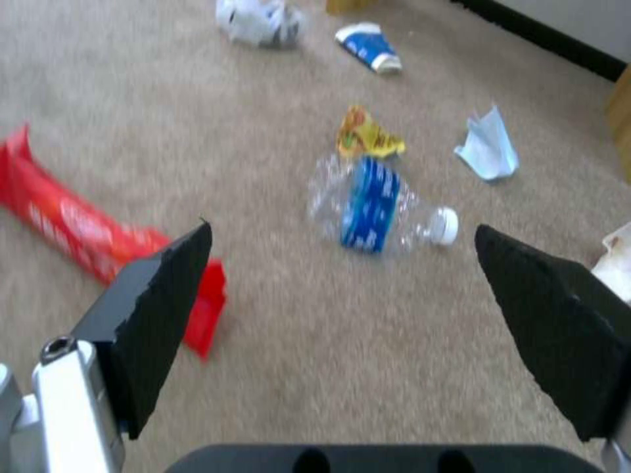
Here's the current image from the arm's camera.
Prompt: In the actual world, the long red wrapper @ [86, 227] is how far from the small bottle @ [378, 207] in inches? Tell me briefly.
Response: Around 9.8 in, point to point.

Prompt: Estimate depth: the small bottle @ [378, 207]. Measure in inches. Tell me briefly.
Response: Roughly 12.4 in.

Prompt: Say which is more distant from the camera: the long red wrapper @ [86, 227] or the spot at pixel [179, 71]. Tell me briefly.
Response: That would be the spot at pixel [179, 71].

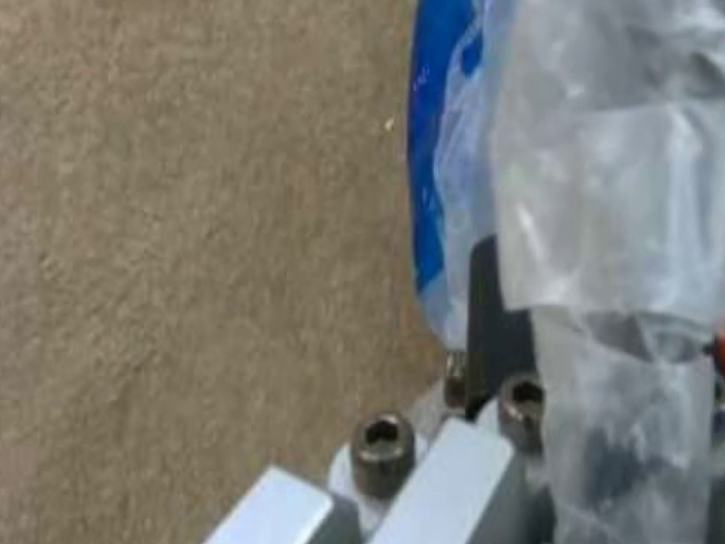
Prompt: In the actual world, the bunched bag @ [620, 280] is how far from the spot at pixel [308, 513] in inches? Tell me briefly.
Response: Around 1.7 in, point to point.

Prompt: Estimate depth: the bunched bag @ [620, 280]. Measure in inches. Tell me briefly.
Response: Roughly 3.4 in.

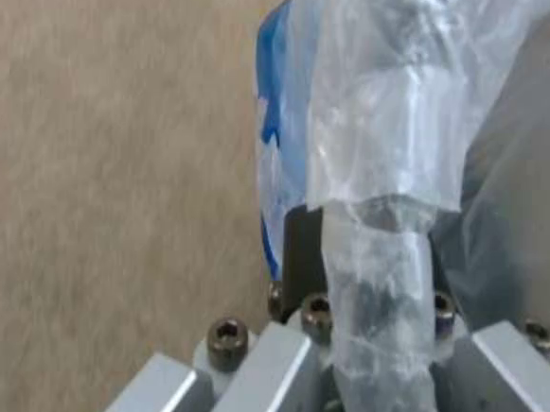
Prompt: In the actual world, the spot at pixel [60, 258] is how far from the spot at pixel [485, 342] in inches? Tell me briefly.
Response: Around 12.9 in, point to point.

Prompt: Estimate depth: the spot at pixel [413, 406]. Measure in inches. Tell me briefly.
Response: Roughly 3.6 in.

